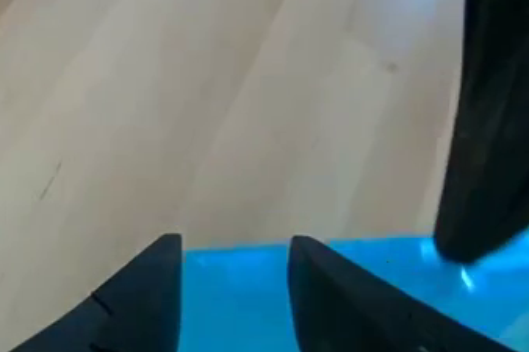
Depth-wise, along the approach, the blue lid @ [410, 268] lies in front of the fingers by 2.2 centimetres.
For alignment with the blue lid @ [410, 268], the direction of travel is right.
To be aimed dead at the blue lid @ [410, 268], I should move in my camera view down.
